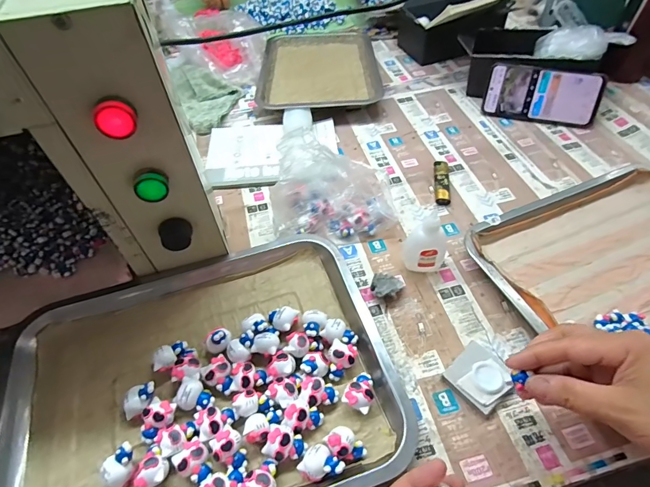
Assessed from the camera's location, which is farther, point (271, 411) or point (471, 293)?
point (471, 293)

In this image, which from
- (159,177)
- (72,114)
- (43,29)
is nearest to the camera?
(43,29)

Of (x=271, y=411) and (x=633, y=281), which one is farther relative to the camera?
(x=633, y=281)

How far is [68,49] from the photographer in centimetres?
24.9

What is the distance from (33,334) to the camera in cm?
38.0

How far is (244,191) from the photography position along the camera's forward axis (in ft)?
1.746

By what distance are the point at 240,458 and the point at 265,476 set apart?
29mm

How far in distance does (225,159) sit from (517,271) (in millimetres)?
415

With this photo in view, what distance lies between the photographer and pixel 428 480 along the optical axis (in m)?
0.247

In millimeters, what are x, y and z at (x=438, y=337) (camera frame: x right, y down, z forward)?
(116, 95, 389)

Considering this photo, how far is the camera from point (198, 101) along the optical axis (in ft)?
2.157

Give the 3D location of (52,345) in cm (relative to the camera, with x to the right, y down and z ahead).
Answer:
(-27.4, 10.3, 38.5)

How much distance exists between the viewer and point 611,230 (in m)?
0.464

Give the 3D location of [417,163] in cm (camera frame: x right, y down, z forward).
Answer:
(13.4, -11.6, 55.4)

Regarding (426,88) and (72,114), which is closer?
(72,114)

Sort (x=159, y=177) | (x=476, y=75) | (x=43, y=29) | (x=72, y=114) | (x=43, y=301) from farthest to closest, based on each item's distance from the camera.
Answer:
(x=476, y=75), (x=43, y=301), (x=159, y=177), (x=72, y=114), (x=43, y=29)

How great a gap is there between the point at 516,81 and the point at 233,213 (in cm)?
47.4

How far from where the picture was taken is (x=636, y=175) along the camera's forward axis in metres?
0.496

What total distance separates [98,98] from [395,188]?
1.187ft

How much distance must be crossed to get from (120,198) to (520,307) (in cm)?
39.7

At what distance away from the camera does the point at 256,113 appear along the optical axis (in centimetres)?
64.7

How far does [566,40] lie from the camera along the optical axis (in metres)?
0.557

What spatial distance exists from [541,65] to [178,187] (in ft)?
1.819
